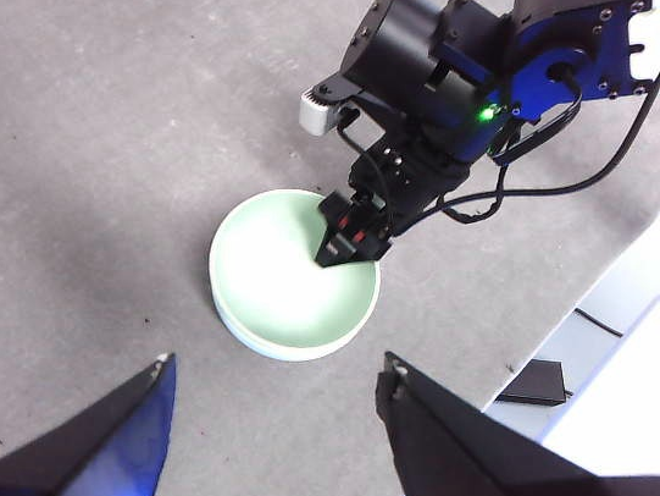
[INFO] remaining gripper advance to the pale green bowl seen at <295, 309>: 31 cm.
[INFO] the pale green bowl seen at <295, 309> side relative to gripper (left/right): Right.
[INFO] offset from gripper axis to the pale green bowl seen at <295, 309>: Right by 1 cm, then down by 13 cm.
